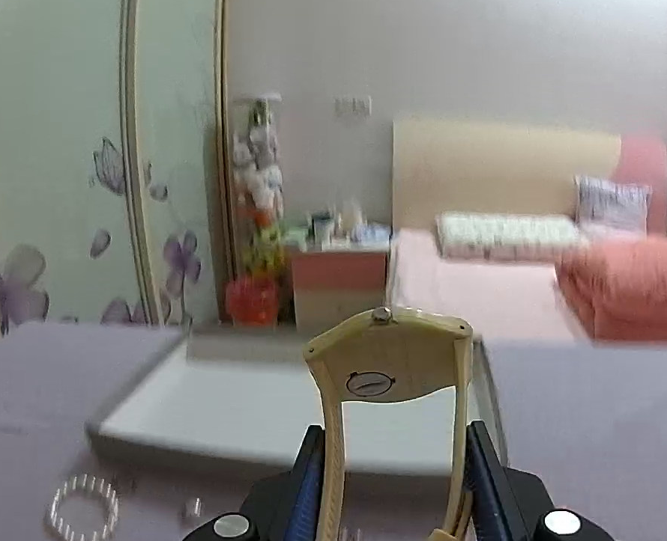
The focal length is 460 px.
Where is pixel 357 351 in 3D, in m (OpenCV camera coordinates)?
(0.006, 0.022, 0.124)

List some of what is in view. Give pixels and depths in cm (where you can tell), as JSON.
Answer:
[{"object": "cream wristwatch", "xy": [391, 359], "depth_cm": 12.4}, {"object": "clear bead bracelet", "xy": [88, 509]}, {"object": "grey shallow tray", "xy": [189, 430], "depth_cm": 37.5}, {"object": "bed", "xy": [480, 281], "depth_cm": 161.6}]

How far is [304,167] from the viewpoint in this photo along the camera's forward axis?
2.368 metres

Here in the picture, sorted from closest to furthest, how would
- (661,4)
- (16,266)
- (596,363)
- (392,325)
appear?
(392,325), (596,363), (16,266), (661,4)

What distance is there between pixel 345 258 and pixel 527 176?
39.00 inches

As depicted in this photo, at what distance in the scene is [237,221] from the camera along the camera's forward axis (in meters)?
2.356

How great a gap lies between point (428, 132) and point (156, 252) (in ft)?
4.490

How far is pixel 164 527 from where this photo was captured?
0.872ft

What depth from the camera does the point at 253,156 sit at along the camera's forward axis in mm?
2193

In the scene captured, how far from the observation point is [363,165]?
232.1 cm

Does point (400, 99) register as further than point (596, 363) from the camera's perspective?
Yes

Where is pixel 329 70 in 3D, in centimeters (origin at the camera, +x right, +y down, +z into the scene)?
(-4.6, -102.3, 221.5)

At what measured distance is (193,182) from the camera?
2.084m

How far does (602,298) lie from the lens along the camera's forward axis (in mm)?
1109

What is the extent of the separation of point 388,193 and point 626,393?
2.022 metres

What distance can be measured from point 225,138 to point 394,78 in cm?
91.1

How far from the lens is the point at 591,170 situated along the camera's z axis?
205.0cm

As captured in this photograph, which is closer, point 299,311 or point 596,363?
point 596,363
